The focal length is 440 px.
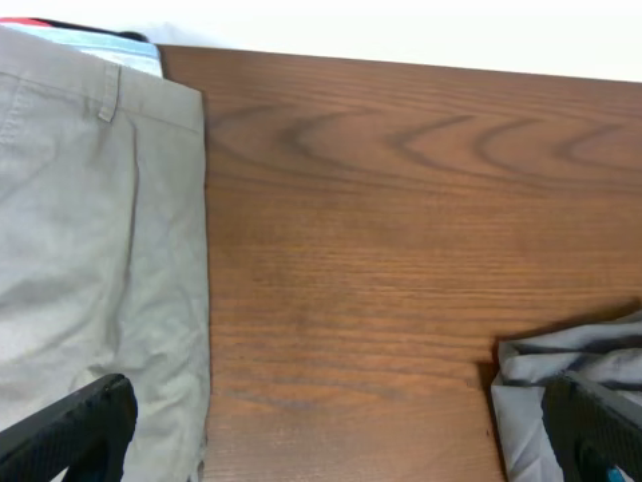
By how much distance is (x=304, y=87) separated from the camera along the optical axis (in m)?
0.455

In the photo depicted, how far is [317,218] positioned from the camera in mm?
412

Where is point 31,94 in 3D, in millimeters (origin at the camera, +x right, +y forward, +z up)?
(-232, 358, 117)

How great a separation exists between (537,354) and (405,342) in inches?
4.82

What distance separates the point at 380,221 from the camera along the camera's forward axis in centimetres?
42.2

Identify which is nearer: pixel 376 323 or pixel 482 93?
pixel 376 323

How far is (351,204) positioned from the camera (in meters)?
0.422

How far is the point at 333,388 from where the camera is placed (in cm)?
36.7

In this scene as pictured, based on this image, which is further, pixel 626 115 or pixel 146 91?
pixel 626 115

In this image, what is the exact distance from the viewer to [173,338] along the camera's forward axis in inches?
13.35

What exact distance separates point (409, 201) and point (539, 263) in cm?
14.9

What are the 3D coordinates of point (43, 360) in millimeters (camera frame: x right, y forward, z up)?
(-188, 302, -81)

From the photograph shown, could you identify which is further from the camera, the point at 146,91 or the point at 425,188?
the point at 425,188

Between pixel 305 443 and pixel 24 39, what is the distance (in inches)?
15.72

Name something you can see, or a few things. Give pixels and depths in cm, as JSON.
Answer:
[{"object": "grey shorts", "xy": [606, 354], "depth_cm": 39.3}]

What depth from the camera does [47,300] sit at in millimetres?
314

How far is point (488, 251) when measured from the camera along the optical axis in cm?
42.9

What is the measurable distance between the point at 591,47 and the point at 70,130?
0.539 meters
